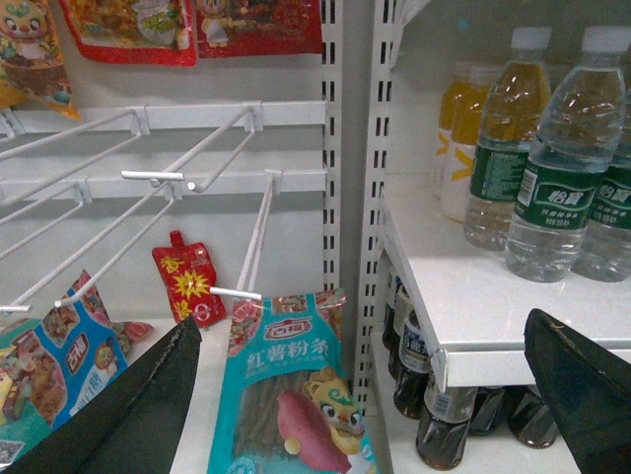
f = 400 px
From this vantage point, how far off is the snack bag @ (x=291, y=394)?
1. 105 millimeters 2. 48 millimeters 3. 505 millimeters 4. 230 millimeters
3
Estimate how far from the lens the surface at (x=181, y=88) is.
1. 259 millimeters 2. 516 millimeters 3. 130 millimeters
2
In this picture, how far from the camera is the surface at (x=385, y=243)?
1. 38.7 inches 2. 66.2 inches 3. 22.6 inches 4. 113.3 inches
3
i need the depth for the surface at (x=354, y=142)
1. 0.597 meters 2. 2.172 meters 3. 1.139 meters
1
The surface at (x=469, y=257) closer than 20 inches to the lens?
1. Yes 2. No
1
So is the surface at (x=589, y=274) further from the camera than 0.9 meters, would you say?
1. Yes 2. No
2
